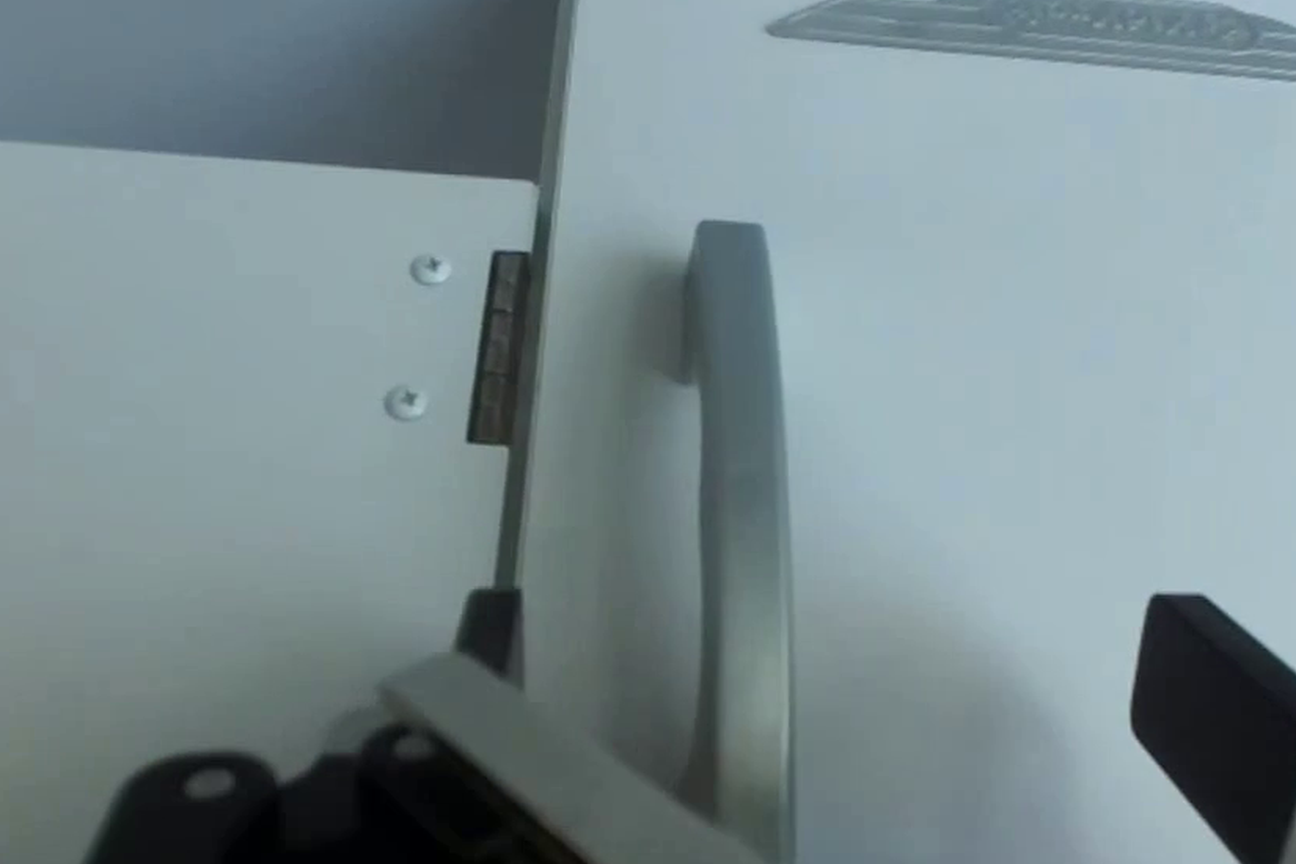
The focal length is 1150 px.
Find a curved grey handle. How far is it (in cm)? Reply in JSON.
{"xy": [734, 783], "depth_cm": 14.6}
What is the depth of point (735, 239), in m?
0.204
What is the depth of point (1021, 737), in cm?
17.9
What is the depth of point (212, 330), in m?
0.217
